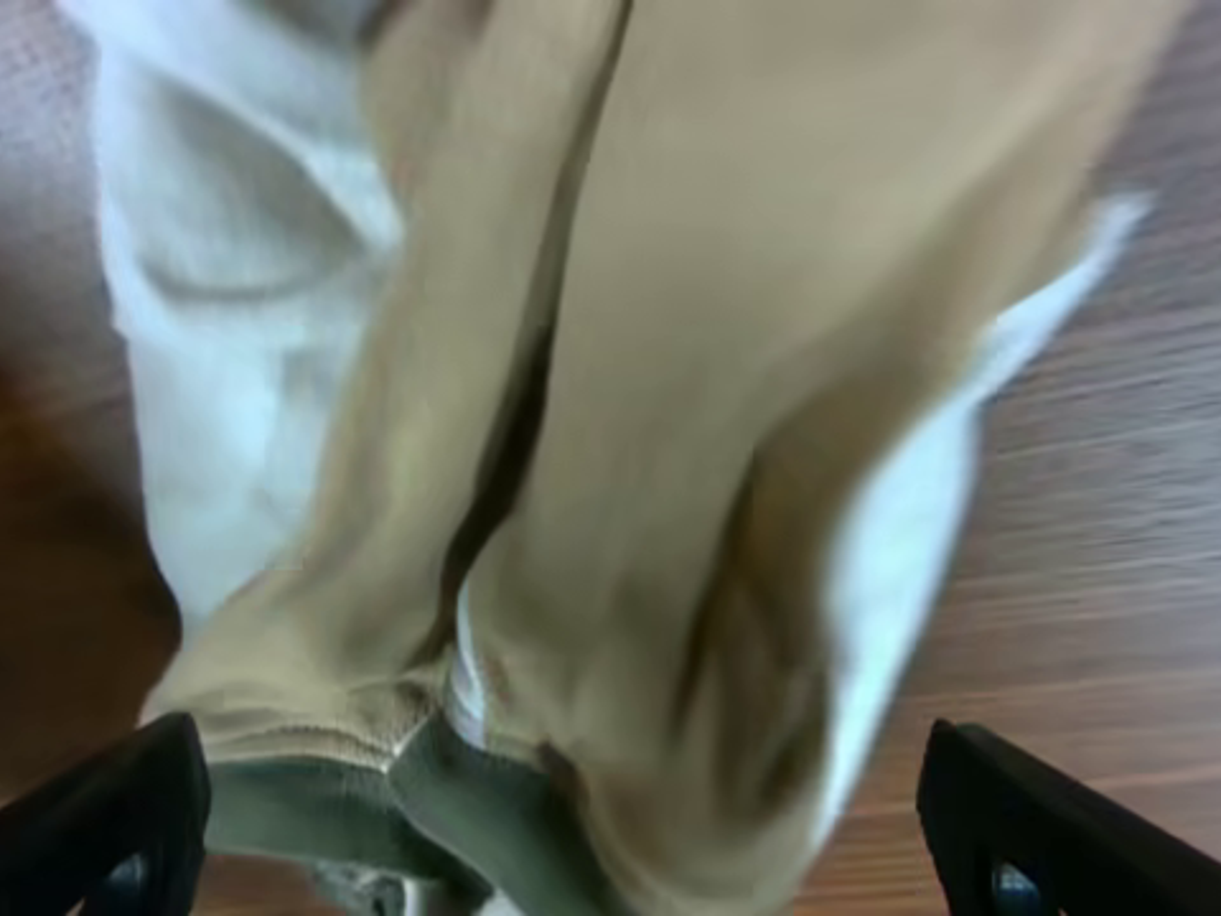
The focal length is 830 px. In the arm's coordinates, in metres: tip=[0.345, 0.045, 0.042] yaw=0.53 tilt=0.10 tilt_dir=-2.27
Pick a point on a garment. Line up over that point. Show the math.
Garment: at (576, 265)
Going straight down, the gripper lands at: (611, 535)
Error right in the picture ≈ -0.006 m
Error up in the picture ≈ 0.044 m
Picture right, in the arm's axes = (cos(yaw), sin(yaw)) = (cos(0.53), sin(0.53)) = (0.863, 0.506)
Picture up, in the arm's axes = (-sin(yaw), cos(yaw)) = (-0.506, 0.863)
Move = error right × picture right + error up × picture up = -0.006 × (0.863, 0.506) + 0.044 × (-0.506, 0.863) = (-0.027, 0.035) m
Goal = tip + move = (0.345, 0.045) + (-0.027, 0.035) = (0.318, 0.080) m
Distance to move = √((-0.027)² + 0.035²) = 0.044 m
Lined up already (within 0.02 m)? 0.044 ≥ 0.02, so no
